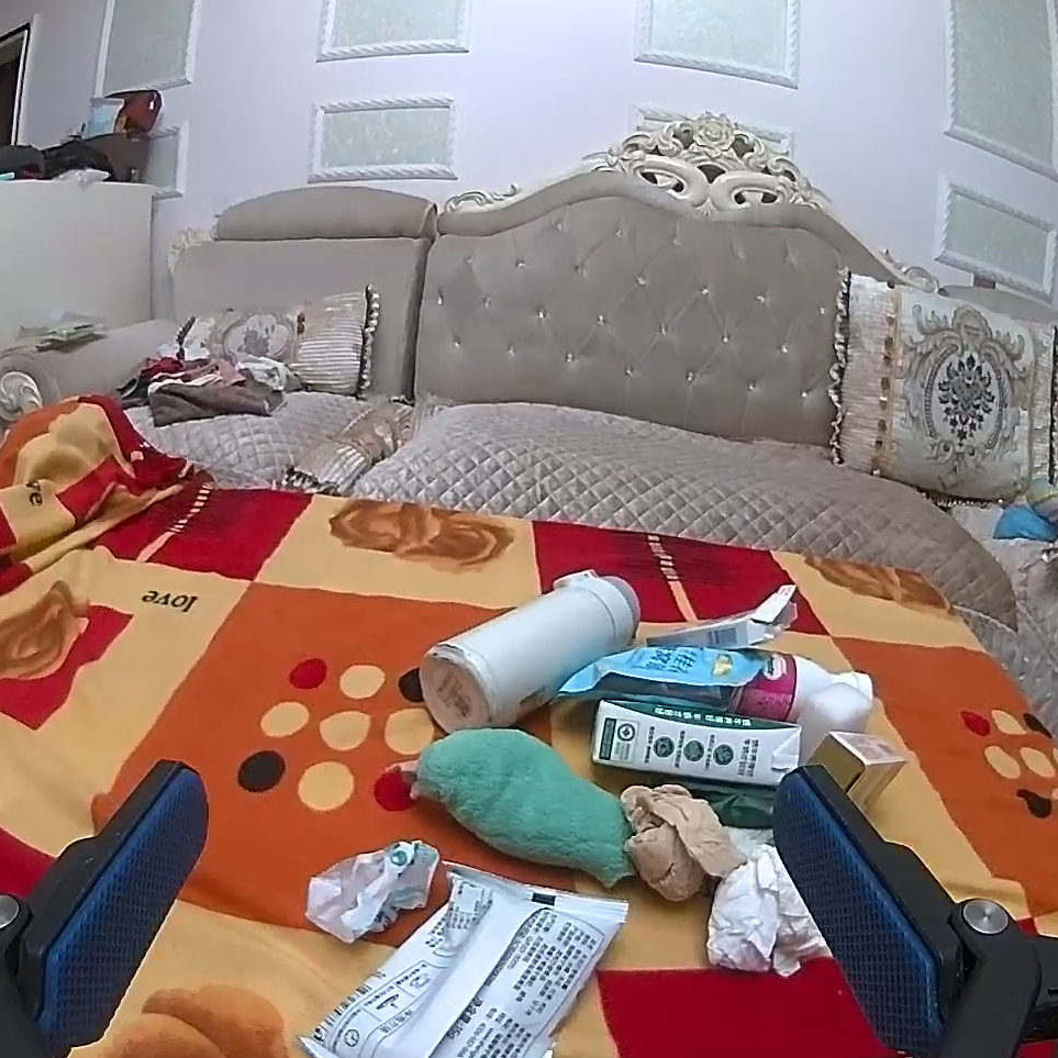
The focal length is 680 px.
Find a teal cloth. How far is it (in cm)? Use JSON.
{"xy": [533, 799], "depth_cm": 31.8}
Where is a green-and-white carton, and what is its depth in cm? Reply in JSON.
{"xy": [692, 745], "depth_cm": 35.4}
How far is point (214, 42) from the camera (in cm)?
161.0
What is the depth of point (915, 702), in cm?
46.0
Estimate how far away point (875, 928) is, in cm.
7.4
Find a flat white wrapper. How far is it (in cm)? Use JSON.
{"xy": [471, 991], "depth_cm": 22.6}
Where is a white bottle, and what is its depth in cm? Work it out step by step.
Location: (527, 650)
Endpoints: (510, 611), (554, 696)
Size in pixels = sqrt((554 - 510)^2 + (696 - 611)^2) = 96 px
Real size: about 5.9 cm
Depth = focal length * real size / size in pixels = 680 * 5.9 / 96 = 41.8 cm
